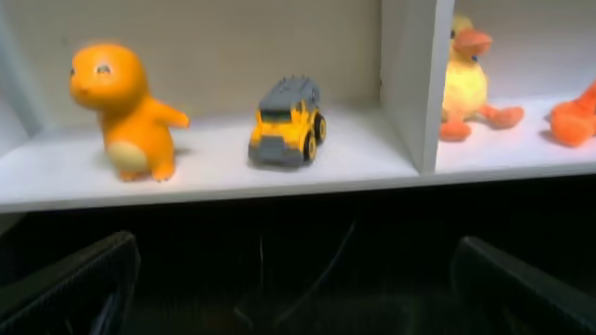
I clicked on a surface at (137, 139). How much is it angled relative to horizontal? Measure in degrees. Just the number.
79
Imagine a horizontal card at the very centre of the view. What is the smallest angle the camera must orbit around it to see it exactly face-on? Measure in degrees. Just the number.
58
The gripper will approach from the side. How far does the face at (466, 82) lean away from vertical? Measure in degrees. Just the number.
24
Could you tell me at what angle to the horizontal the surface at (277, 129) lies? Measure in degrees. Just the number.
46
